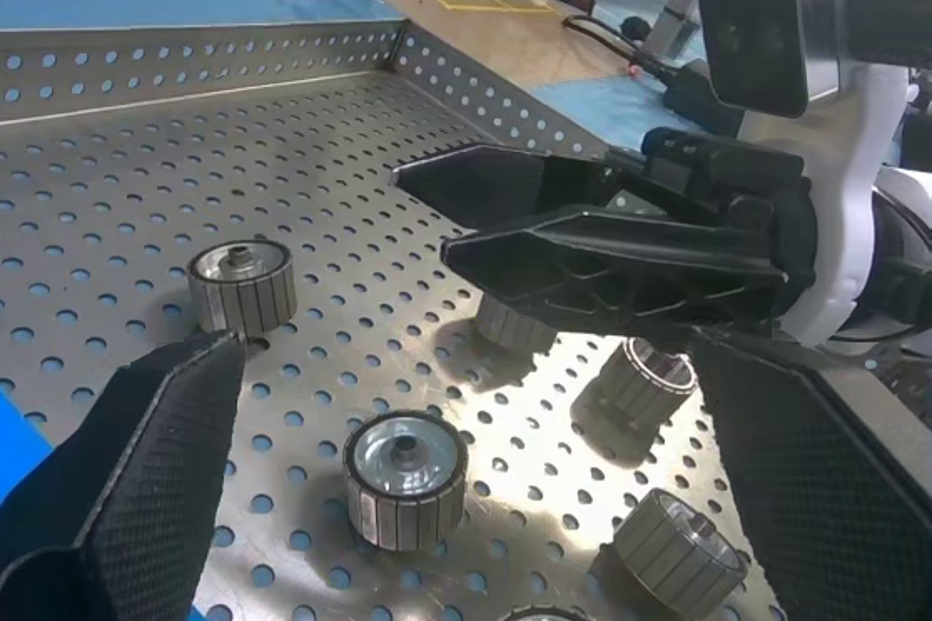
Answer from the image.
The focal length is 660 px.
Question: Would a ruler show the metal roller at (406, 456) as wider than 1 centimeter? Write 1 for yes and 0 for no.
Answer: 1

